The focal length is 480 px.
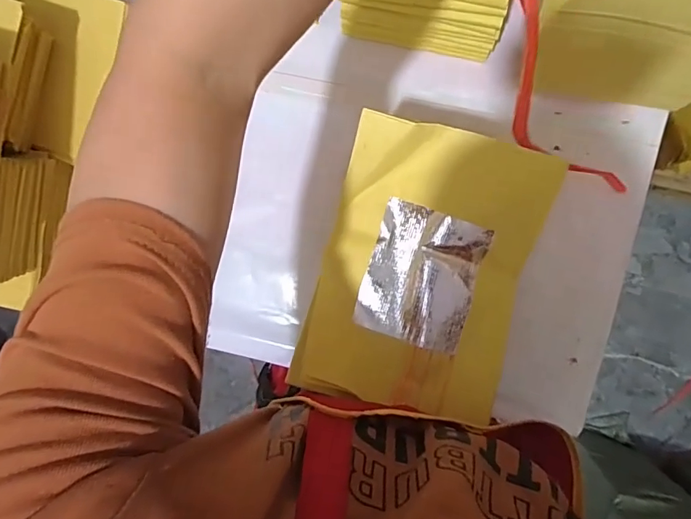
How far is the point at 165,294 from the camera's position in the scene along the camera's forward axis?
0.569 ft

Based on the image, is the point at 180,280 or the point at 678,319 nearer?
the point at 180,280

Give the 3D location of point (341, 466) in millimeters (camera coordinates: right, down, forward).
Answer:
(-2, 105, 243)

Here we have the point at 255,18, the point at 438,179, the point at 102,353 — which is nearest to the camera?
the point at 102,353

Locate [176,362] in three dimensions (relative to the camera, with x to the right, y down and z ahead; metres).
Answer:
(-0.064, 0.039, 0.181)

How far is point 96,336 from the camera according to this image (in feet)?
0.544

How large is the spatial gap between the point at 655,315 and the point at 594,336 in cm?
109.4

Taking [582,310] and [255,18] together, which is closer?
[255,18]

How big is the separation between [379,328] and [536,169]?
0.550 feet

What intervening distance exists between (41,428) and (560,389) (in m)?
0.513

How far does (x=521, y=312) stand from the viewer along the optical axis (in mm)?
541

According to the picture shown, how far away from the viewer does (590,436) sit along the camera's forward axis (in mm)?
1365

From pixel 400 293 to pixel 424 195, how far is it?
78 millimetres

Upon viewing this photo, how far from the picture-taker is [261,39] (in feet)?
0.656

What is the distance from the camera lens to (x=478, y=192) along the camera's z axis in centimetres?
36.5

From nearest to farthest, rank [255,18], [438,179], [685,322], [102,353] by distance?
[102,353] → [255,18] → [438,179] → [685,322]

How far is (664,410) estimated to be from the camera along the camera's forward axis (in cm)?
140.2

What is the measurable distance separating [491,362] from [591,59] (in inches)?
11.69

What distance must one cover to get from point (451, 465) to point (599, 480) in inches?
44.07

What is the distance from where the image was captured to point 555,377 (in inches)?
21.00

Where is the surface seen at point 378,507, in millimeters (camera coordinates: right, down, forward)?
(16, 122, 238)

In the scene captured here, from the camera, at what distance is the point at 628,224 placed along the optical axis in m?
0.518

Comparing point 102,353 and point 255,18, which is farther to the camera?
point 255,18
